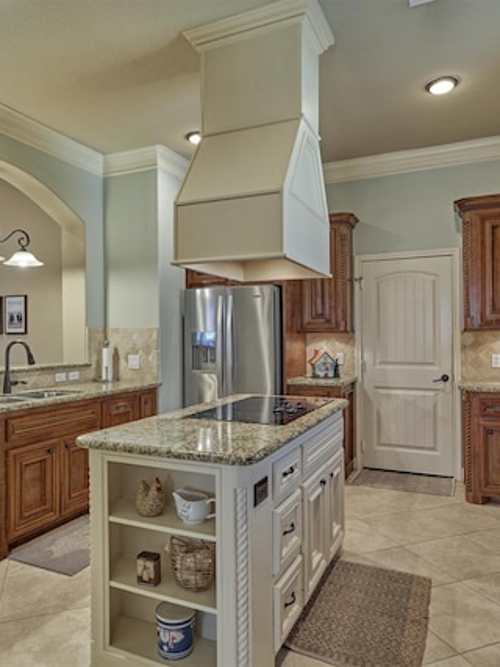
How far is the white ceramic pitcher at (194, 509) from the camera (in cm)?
184.2
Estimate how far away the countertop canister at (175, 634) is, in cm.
183.9
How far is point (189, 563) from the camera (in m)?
1.863
